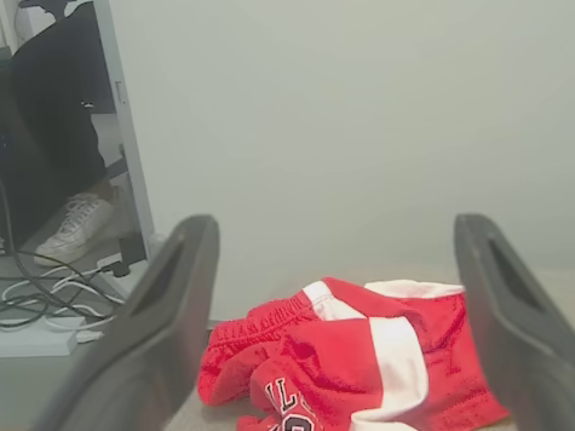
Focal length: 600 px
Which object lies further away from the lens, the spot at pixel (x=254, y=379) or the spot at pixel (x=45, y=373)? spot at pixel (x=45, y=373)
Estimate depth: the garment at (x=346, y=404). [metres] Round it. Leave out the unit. 0.35
